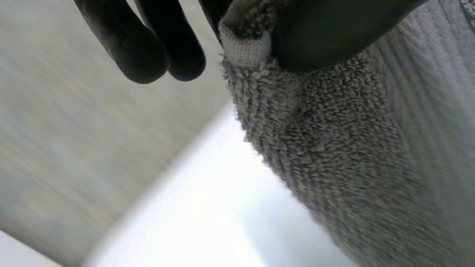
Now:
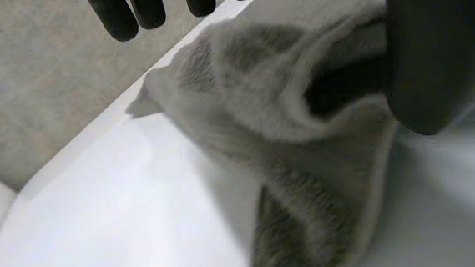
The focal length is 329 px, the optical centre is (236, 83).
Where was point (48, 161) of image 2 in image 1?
[108, 236]
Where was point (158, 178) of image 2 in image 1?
out of view
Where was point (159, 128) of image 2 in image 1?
[266, 234]
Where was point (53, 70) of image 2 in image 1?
[110, 141]
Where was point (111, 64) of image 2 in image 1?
[168, 129]
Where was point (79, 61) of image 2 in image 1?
[136, 129]
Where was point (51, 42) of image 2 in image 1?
[107, 112]
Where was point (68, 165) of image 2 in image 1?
[141, 253]
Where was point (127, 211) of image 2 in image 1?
out of view
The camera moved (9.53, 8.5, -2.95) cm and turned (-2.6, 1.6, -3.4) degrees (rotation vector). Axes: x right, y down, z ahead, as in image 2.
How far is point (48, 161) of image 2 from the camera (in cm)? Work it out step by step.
In image 1: (108, 236)
Lens distortion: small
With the camera's turn undone = (108, 236) rotated by (2.6, -1.6, 3.4) degrees = (92, 212)
Shift in y = 212 − 161 = 51 px
Pixels from centre = 212 − 83 = 129 px
Depth = (focal length × move down − pixels from centre × move ahead) ÷ shift = (329 × 8.5 − 129 × (-2.95)) ÷ 51 = (2796.5 − (-380.55)) ÷ 51 = 3177.05 ÷ 51 = 62.3 cm
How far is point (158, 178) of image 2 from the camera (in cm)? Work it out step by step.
In image 1: out of view, so can't triangulate
Estimated depth ≈ 26.9 cm
